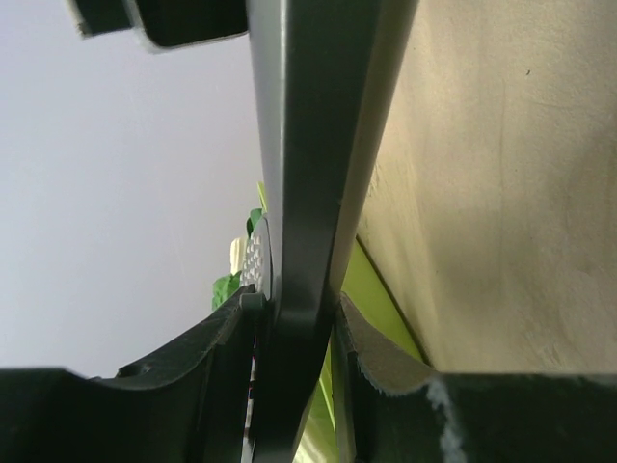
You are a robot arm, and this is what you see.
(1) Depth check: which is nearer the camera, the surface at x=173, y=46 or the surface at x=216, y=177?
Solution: the surface at x=173, y=46
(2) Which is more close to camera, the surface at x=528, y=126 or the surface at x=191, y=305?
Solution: the surface at x=528, y=126
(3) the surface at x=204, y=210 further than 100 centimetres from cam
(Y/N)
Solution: N
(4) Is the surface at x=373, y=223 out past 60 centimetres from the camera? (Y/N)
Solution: N
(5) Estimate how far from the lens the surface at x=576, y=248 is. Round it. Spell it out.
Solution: twelve centimetres
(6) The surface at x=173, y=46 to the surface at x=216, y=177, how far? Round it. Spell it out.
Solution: fifty centimetres
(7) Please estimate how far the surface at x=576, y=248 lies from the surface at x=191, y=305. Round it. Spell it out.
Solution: sixty-two centimetres
